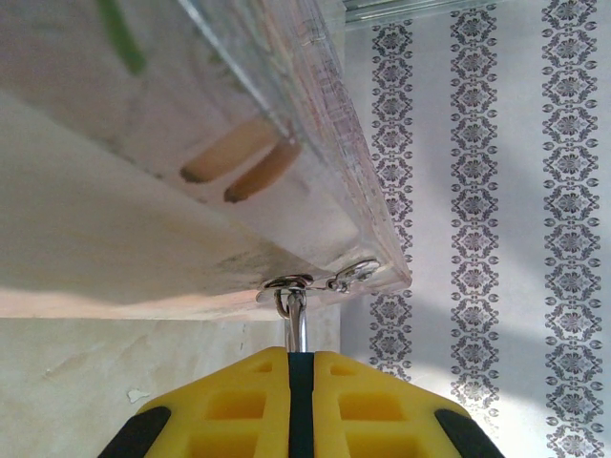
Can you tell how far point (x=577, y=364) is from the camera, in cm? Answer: 54.9 cm
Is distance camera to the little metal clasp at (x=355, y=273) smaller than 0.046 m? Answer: no
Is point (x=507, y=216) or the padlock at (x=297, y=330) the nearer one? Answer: the padlock at (x=297, y=330)
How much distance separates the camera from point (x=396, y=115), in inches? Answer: 26.1 in
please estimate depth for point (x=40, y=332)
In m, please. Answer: 0.150 m
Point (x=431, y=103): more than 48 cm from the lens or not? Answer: yes
